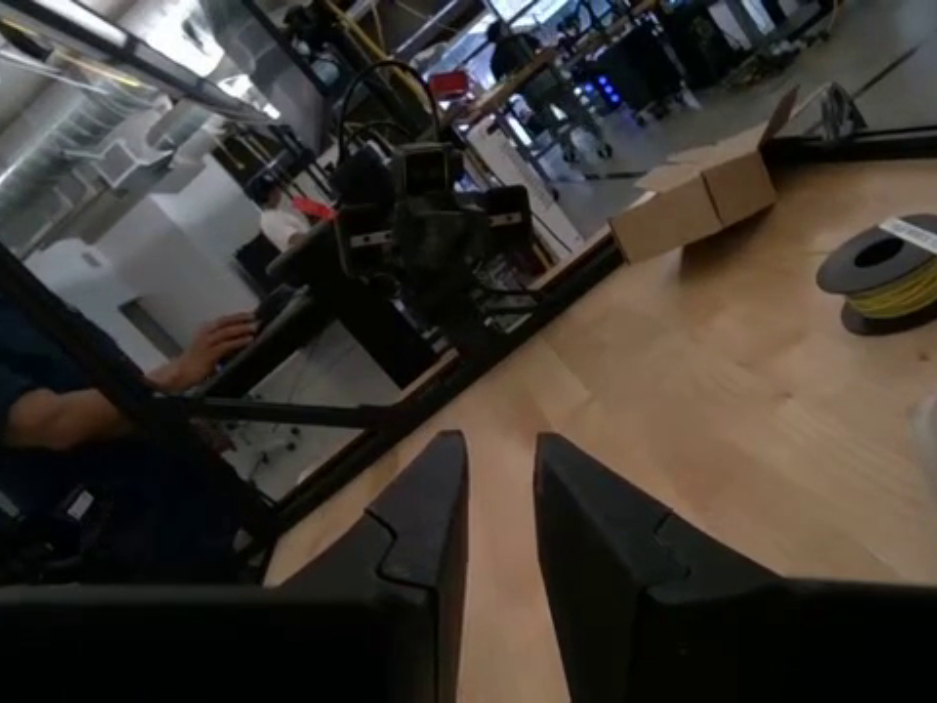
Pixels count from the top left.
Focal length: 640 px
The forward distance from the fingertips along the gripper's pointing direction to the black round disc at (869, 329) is 25 cm.
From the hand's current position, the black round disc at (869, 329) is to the right.
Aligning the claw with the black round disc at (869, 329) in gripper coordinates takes 24 cm right and 6 cm down.
